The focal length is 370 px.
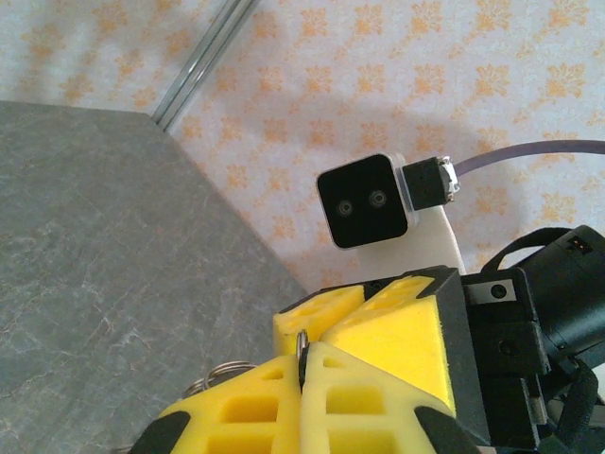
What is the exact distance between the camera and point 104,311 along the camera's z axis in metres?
0.394

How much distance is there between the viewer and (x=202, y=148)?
2.552 feet

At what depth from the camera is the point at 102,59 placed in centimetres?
57.0

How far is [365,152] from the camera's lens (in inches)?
26.03

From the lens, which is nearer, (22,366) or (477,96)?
(22,366)

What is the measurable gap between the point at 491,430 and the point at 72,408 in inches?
12.91

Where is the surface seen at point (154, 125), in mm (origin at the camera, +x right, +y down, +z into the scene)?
(-285, -204, 736)

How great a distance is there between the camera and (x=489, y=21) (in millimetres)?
554

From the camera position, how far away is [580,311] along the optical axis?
186 mm

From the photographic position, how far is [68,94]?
0.572 m

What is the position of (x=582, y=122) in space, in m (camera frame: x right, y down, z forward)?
(0.417, -0.154, 0.539)

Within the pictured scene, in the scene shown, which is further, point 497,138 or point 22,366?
point 497,138

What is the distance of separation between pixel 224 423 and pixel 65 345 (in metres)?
0.359

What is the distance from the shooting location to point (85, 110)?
613 mm

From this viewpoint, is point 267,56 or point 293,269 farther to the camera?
point 293,269

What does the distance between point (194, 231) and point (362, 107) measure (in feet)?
1.165

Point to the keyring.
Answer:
[301, 342]

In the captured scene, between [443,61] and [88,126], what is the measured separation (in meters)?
0.576
